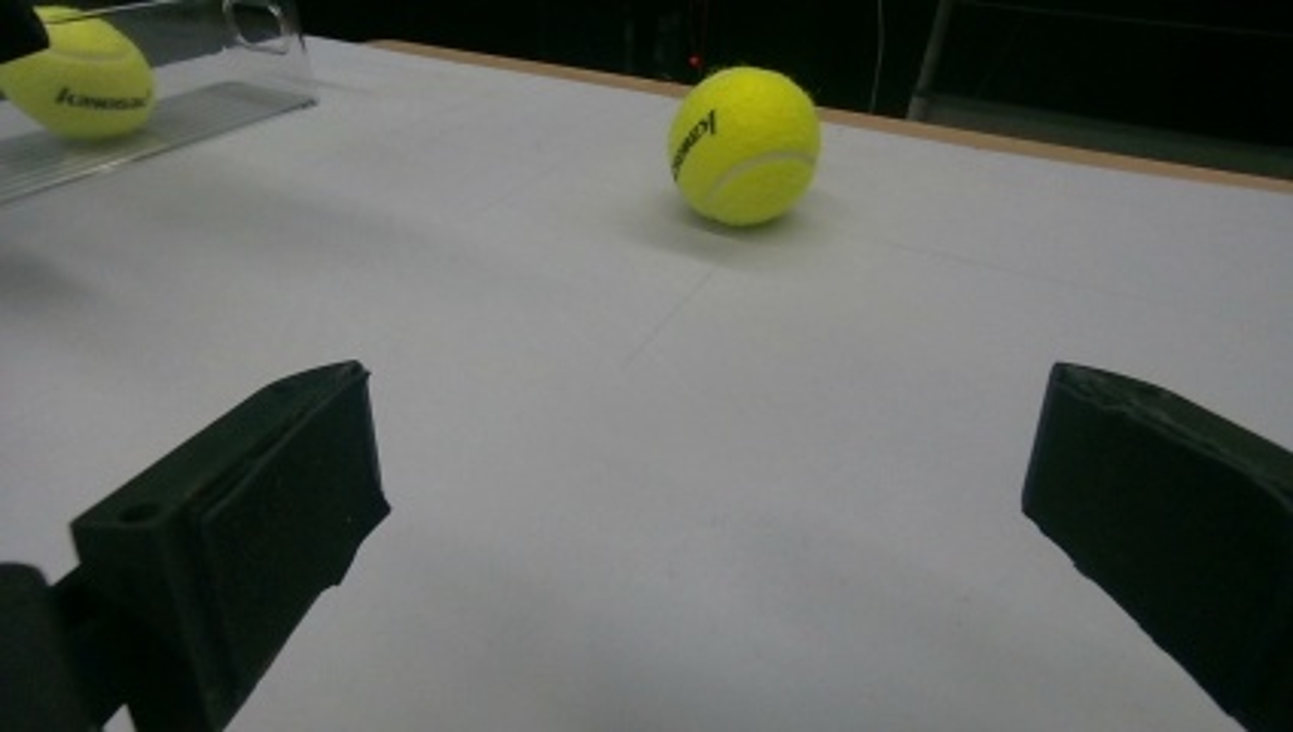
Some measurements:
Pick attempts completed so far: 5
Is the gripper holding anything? No, it's empty.
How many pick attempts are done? 5 pick attempts have been completed.
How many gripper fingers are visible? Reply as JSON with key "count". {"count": 2}
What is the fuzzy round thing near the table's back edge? It is a yellow tennis ball.
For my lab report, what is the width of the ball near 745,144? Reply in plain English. A grasp on the ball near 745,144 requires a jaw opening of about 6.0 centimetres.
